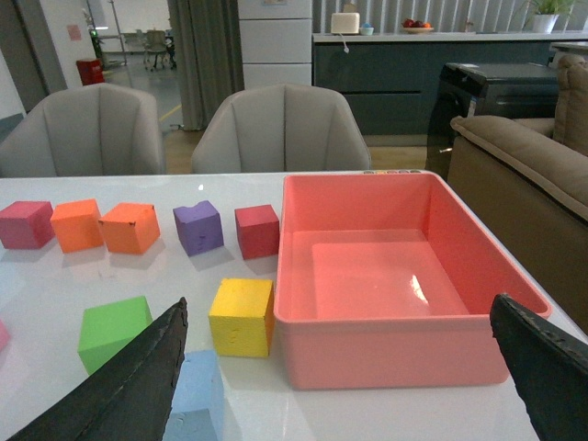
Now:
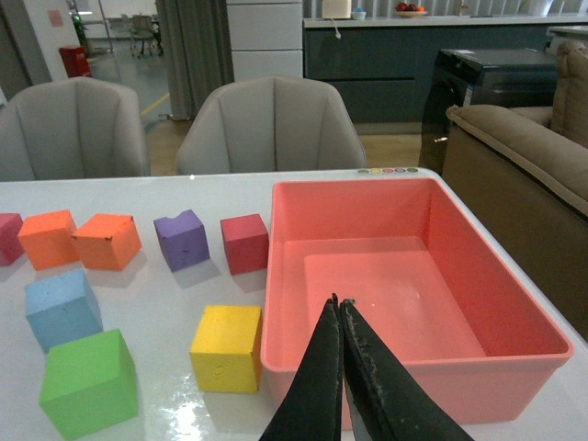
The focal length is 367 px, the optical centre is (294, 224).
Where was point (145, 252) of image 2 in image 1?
[164, 239]
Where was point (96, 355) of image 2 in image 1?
[125, 315]
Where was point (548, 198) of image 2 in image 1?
[549, 204]
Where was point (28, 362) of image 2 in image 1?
[61, 328]
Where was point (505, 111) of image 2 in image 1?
[508, 121]
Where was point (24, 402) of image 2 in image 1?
[59, 361]
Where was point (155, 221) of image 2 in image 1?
[175, 210]
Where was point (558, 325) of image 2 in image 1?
[539, 291]
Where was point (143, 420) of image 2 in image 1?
hidden
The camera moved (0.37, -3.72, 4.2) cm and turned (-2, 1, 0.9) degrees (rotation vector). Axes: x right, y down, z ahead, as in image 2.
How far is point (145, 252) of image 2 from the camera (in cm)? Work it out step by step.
In image 1: (164, 239)
Lens distortion: small
Corrected for the turn = (164, 239) rotated by (2, -1, -0.9) degrees = (157, 228)
Disparity in y = 228 - 252 = -24 px
Pixels from centre = 228 - 224 = 4 px
Depth = (focal length * move down - pixels from centre * move ahead) / disparity = (367 * (-3.72) - 4 * 4.2) / (-24) = (-1365.24 - 16.8) / (-24) = -1382.04 / (-24) = 57.6 cm
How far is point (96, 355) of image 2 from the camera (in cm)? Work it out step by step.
In image 1: (125, 315)
Lens distortion: small
Corrected for the turn = (125, 315) rotated by (2, -1, -0.9) degrees = (120, 305)
Disparity in y = 305 - 355 = -50 px
Pixels from centre = 305 - 224 = 81 px
Depth = (focal length * move down - pixels from centre * move ahead) / disparity = (367 * (-3.72) - 81 * 4.2) / (-50) = (-1365.24 - 340.2) / (-50) = -1705.44 / (-50) = 34.1 cm
